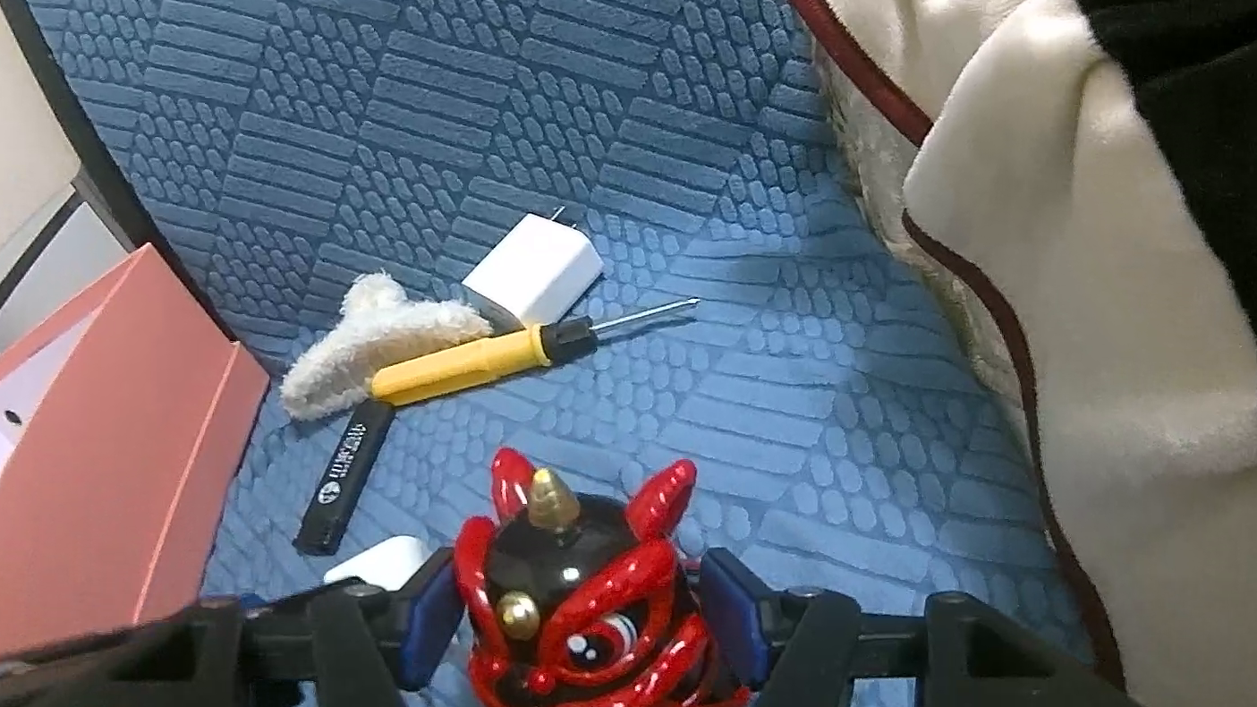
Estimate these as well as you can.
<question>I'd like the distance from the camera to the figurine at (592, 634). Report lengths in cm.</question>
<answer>11.9cm.</answer>
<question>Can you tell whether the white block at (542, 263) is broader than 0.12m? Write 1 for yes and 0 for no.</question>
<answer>0</answer>
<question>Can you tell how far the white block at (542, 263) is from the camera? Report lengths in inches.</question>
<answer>12.0in.</answer>
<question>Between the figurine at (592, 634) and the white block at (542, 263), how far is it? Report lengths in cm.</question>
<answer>21.5cm.</answer>
